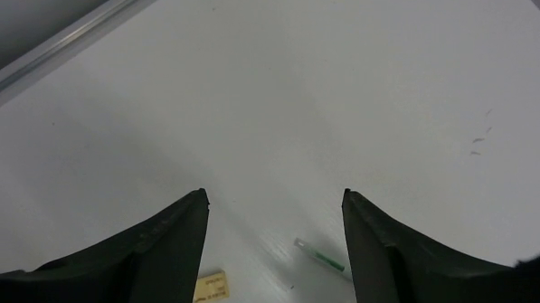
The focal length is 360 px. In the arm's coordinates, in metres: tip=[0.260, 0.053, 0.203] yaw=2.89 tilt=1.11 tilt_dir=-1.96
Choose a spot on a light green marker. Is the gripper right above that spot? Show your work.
Light green marker: at (303, 245)
Spot straight below the gripper: (226, 219)
Offset right in the image ~ 0.075 m
Offset up in the image ~ -0.026 m
Image right, in the arm's axes = (cos(yaw), sin(yaw)) = (cos(2.89), sin(2.89)) = (-0.969, 0.249)
Image up, in the arm's axes = (-sin(yaw), cos(yaw)) = (-0.249, -0.969)
Move = offset right * image right + offset up * image up = 0.075 * (-0.969, 0.249) + (-0.026) * (-0.249, -0.969) = (-0.066, 0.044) m
Target = tip + move = (0.260, 0.053) + (-0.066, 0.044) = (0.194, 0.097) m
Length of the move = sqrt((-0.066)**2 + 0.044**2) = 0.079 m
Lined up (within 0.02 m)? 0.079 >= 0.02, so no
